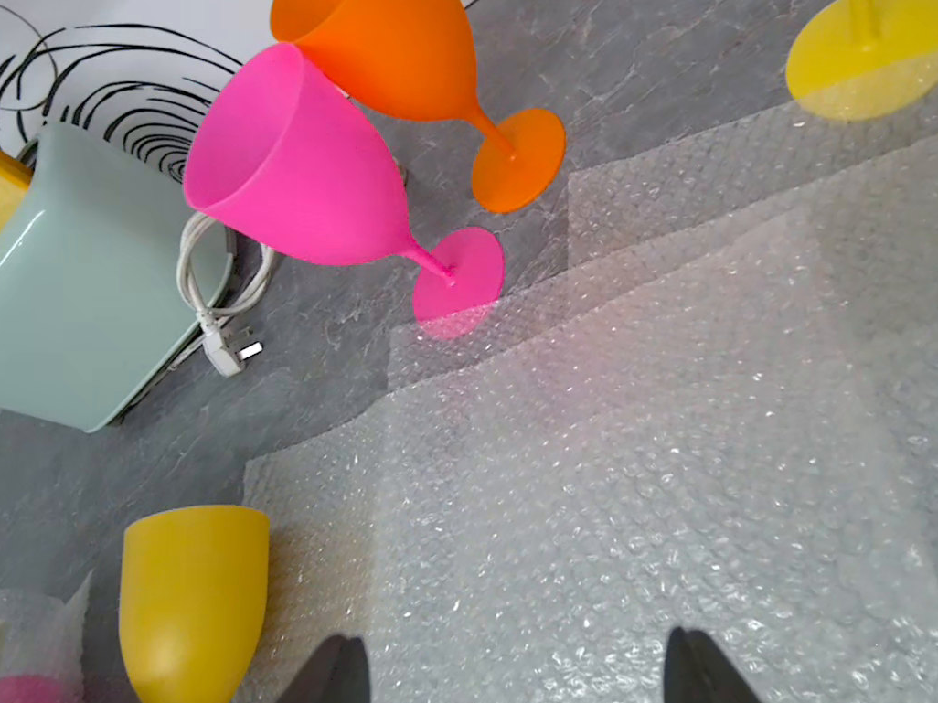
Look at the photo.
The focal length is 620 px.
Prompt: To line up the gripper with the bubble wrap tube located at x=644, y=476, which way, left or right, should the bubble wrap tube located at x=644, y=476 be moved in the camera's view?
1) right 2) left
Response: 2)

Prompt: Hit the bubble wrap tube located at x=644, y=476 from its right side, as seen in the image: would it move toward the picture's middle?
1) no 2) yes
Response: 2)

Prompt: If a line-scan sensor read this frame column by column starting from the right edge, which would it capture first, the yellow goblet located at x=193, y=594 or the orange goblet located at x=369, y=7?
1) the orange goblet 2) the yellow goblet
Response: 1)

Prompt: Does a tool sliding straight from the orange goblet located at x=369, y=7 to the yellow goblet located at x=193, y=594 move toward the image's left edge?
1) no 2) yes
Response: 2)

